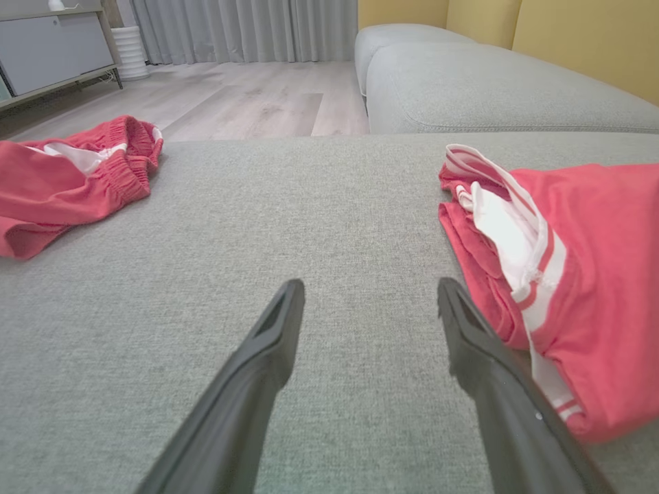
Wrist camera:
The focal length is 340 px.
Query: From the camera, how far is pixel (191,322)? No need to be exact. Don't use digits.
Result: seven inches
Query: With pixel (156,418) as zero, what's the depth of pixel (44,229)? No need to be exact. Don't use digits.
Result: four inches
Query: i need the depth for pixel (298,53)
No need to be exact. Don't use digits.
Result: one hundred thirty-three inches
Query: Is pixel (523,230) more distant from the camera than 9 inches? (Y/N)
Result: N
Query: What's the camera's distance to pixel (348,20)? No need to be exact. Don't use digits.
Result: one hundred twenty-five inches
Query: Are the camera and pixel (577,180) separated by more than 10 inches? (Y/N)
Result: N
